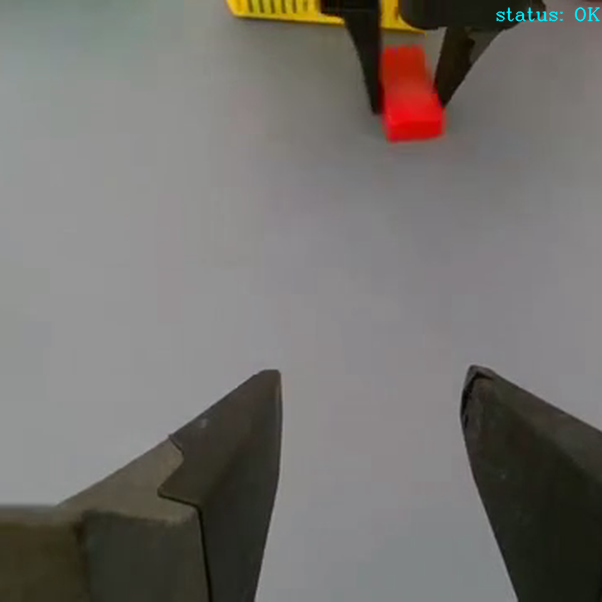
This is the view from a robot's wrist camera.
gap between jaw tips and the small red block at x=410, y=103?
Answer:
~22.8 cm
